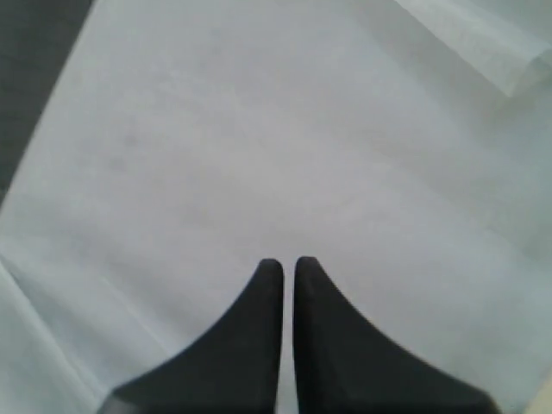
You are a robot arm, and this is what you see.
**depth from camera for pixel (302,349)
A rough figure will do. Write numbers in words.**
Ninety-eight millimetres.

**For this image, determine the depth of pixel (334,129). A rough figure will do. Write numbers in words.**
Six hundred ninety-one millimetres.

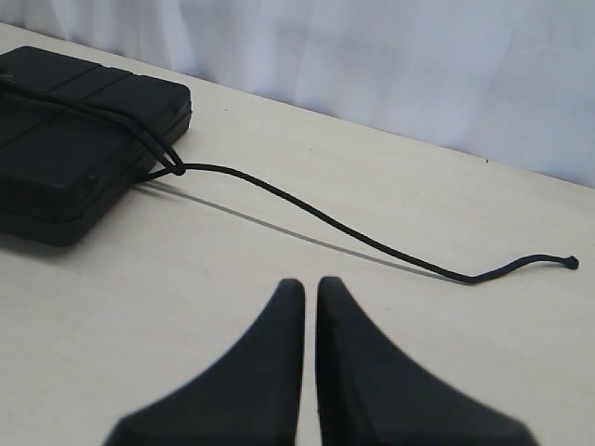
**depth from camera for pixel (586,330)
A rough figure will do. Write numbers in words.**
Four hundred sixteen millimetres.

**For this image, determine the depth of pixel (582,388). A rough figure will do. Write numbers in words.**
Three hundred fifty-seven millimetres.

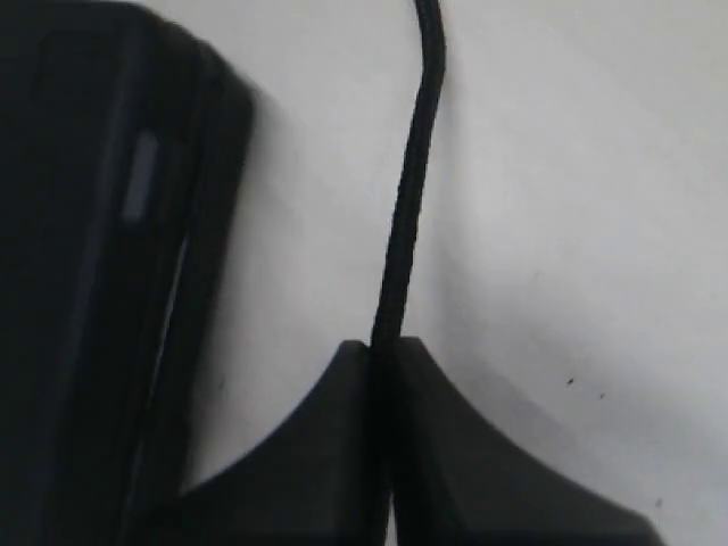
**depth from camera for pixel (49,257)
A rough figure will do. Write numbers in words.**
One hundred thirty-eight millimetres.

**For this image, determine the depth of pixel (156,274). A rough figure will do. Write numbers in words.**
One hundred forty-six millimetres.

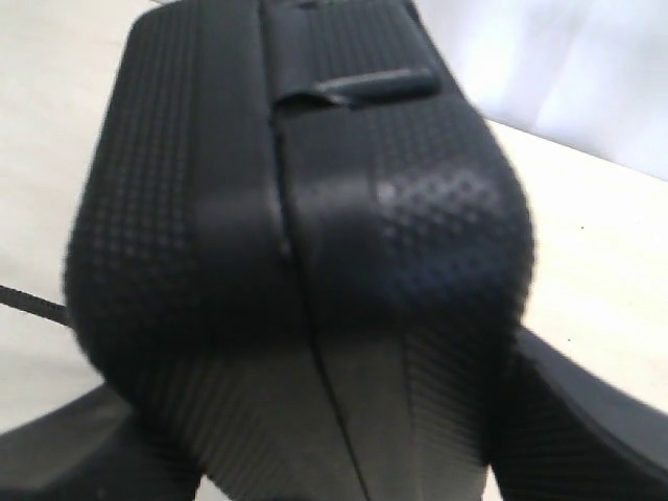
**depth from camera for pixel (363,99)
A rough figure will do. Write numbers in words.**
Sixty-one millimetres.

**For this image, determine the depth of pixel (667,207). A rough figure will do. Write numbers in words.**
Four hundred twenty-six millimetres.

